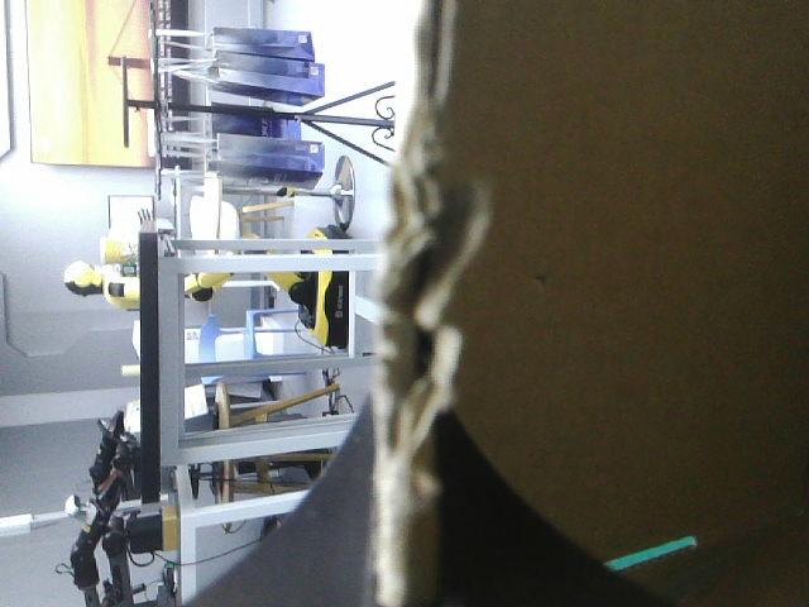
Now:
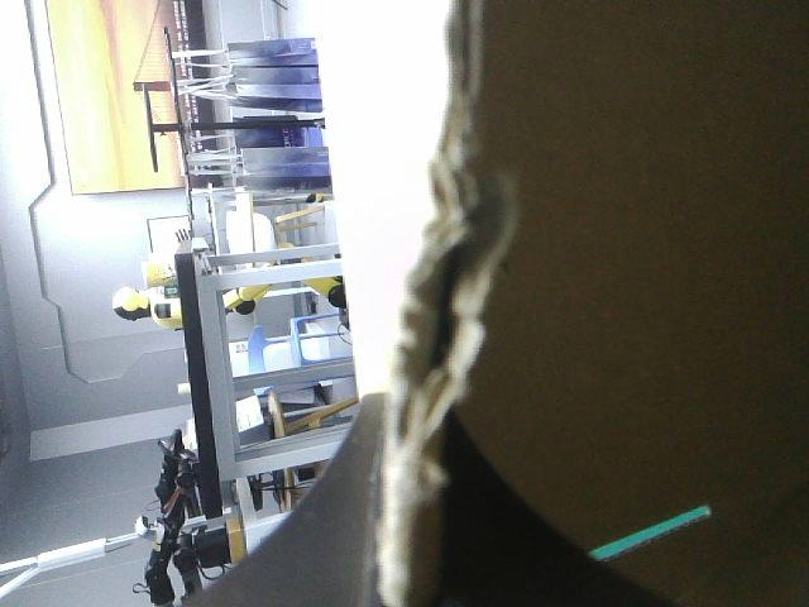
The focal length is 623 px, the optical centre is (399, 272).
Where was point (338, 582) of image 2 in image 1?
on the gripper
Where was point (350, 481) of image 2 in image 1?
on the gripper
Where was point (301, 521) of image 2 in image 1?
on the gripper
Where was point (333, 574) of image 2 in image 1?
on the gripper
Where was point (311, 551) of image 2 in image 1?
on the gripper
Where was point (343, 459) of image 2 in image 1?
on the gripper
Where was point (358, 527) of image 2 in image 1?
on the gripper
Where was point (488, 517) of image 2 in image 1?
on the gripper
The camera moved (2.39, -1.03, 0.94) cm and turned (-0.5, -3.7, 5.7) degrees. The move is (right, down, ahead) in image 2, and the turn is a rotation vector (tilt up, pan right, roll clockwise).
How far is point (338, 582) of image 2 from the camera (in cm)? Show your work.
Match in image 1: it moves with the camera, so can't triangulate
Estimated depth: about 6.2 cm
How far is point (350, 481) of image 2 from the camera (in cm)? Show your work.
Match in image 1: it moves with the camera, so can't triangulate
Estimated depth: about 8.5 cm
